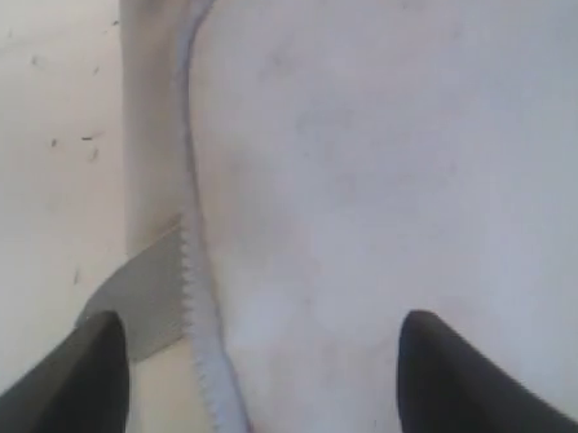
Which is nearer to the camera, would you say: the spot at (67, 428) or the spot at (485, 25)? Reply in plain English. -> The spot at (67, 428) is closest.
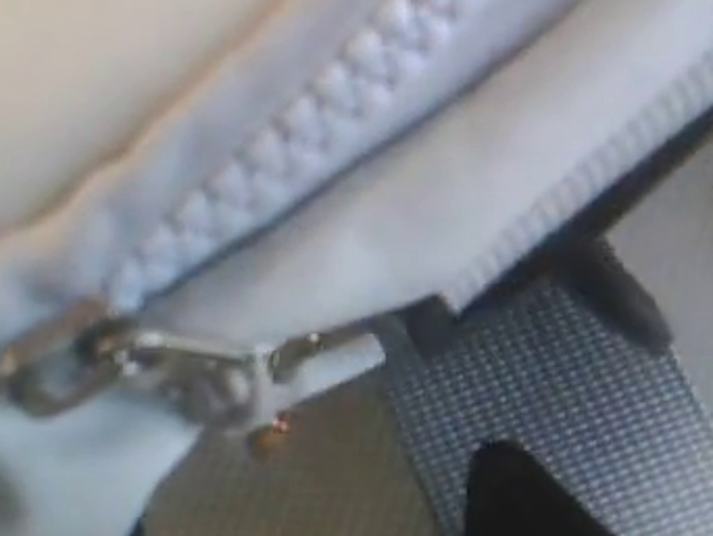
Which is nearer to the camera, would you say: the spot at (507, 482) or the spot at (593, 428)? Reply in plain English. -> The spot at (507, 482) is closest.
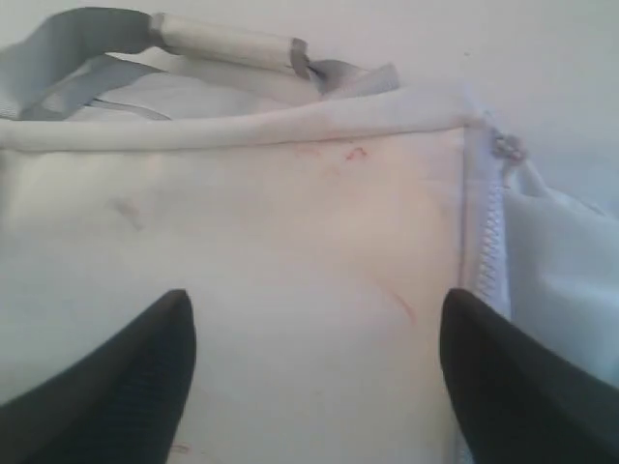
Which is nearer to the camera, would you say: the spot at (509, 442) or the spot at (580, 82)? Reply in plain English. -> The spot at (509, 442) is closest.
